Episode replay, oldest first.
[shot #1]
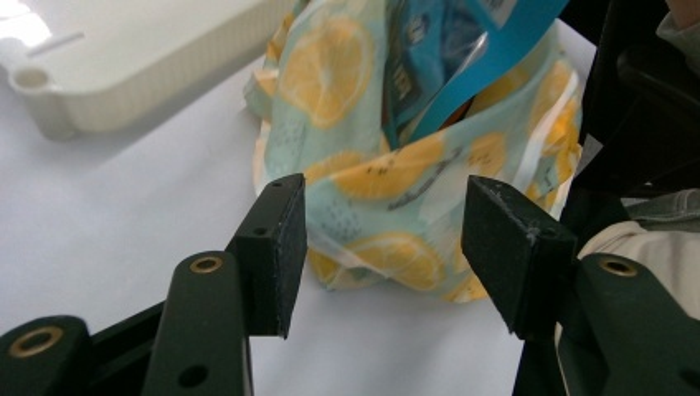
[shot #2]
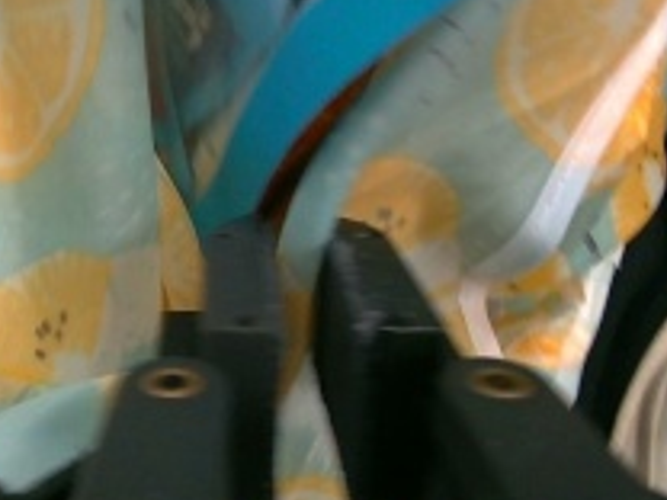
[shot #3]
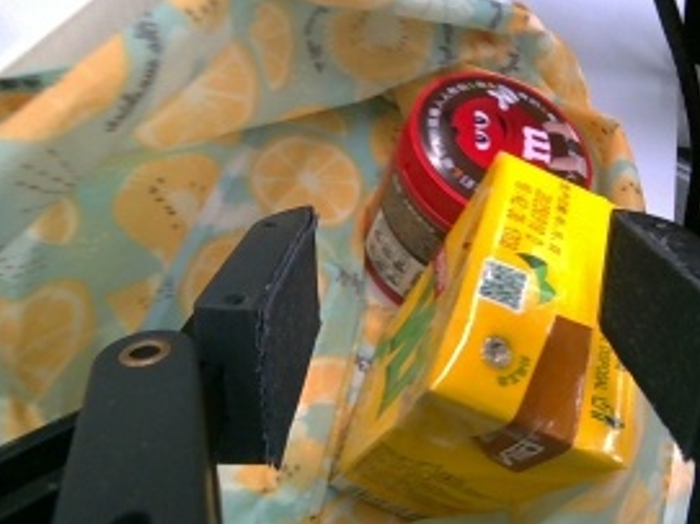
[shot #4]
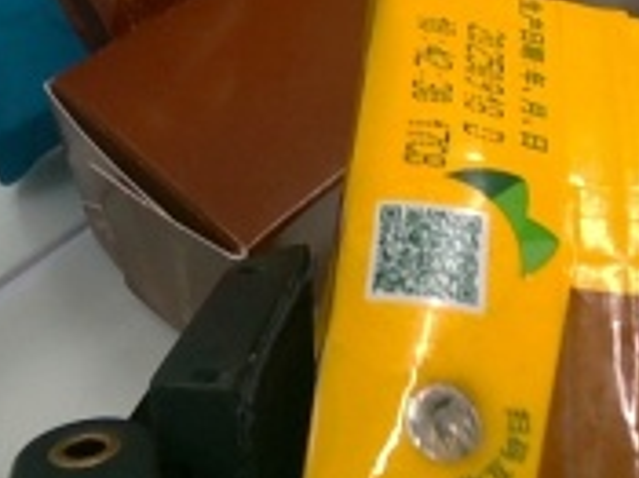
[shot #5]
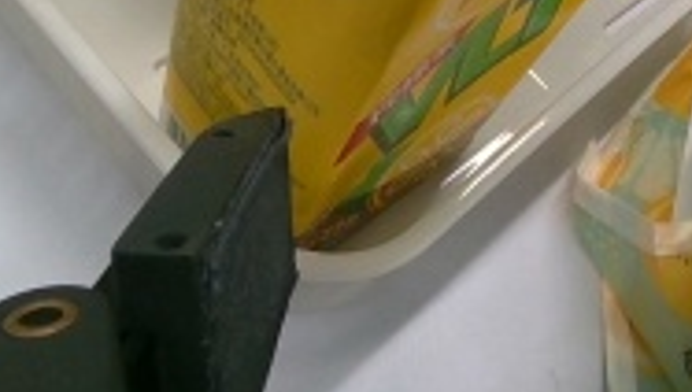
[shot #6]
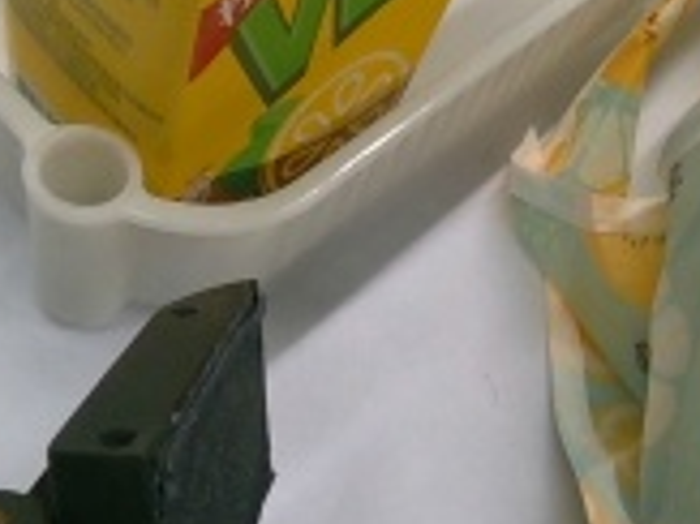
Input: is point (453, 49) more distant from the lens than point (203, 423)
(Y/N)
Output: Y
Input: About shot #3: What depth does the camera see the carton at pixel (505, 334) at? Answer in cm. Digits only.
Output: 10.6
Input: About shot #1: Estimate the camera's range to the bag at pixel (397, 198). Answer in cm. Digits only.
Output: 15.4
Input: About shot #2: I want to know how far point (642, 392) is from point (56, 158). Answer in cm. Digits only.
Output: 27.6
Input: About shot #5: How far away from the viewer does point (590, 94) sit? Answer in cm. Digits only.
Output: 16.9
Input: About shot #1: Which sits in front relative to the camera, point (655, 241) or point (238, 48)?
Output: point (238, 48)
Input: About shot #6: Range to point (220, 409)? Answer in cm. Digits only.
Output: 8.8
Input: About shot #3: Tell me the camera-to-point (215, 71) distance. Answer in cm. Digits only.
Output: 19.1
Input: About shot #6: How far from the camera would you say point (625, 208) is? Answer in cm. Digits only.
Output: 18.4
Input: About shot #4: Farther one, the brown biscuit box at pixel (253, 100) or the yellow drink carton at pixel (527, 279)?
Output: brown biscuit box
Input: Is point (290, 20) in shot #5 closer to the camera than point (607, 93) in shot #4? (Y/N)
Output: N
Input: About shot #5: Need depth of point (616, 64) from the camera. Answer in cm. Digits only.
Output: 17.4
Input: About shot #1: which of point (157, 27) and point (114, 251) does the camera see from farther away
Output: point (157, 27)
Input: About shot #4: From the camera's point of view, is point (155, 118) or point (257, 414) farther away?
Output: point (155, 118)
